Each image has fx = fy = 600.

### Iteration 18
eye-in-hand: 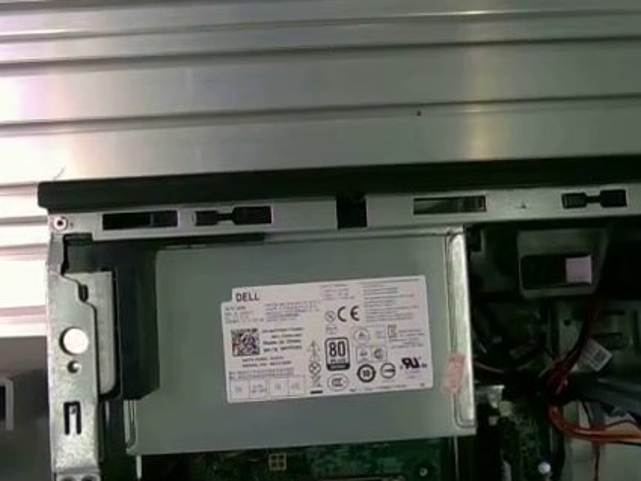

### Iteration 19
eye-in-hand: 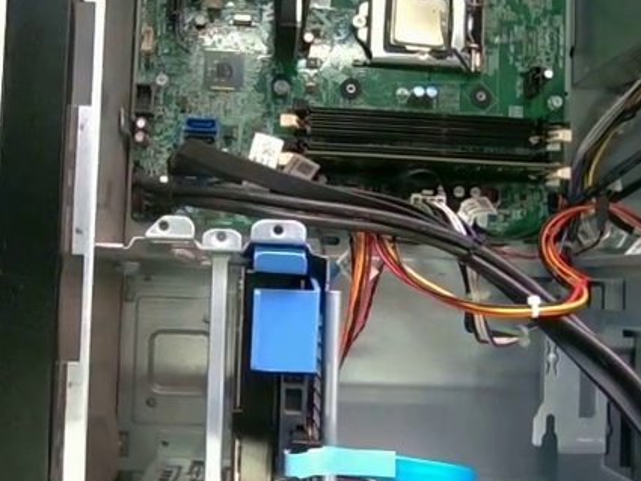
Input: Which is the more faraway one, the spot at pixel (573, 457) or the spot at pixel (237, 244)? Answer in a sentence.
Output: It would be the spot at pixel (573, 457).
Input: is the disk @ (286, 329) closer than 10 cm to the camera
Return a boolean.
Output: false
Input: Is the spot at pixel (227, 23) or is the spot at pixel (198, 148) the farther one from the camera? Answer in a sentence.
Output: The spot at pixel (227, 23) is farther.
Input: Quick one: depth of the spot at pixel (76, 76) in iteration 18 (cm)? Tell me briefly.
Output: 38.0 cm from the camera.
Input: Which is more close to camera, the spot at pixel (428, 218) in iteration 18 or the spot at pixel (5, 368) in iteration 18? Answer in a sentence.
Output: It looks like the spot at pixel (428, 218) in iteration 18 is nearer.
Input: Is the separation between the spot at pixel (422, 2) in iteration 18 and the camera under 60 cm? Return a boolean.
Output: true
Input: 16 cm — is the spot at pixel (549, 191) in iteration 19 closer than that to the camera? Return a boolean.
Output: false
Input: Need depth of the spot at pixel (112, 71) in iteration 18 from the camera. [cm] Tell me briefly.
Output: Close to 38.2 cm.
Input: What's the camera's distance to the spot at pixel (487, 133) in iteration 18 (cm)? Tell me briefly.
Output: Maybe 39.8 cm.
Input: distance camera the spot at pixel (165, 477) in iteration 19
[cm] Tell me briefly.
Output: About 29.5 cm.
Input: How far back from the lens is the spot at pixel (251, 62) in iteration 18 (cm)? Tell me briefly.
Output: Estimated at 39.0 cm.
